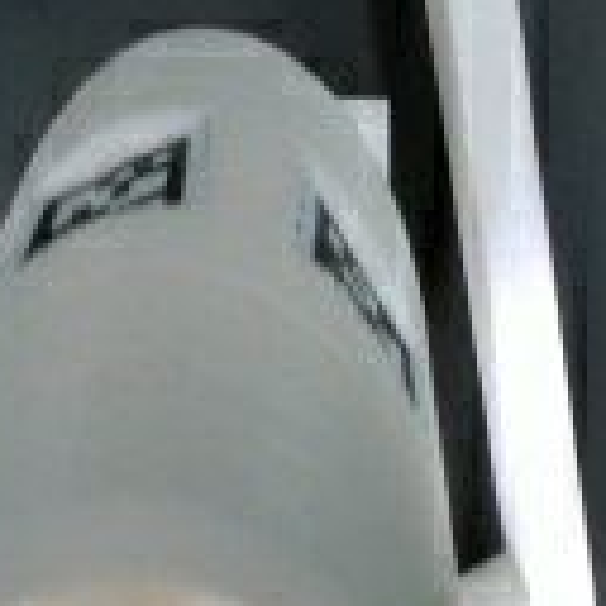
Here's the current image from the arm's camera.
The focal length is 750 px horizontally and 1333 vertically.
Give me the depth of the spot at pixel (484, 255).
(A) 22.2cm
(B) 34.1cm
(A)

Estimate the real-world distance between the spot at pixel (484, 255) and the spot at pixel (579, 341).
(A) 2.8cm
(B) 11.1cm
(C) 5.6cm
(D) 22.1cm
(C)

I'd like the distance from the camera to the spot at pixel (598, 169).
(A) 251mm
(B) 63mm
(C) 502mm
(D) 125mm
(A)

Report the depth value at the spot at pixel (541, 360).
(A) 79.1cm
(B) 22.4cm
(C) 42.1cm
(B)

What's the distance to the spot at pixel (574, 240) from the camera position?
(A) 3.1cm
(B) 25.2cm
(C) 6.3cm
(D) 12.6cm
(B)

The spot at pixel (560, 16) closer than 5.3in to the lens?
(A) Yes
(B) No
(B)

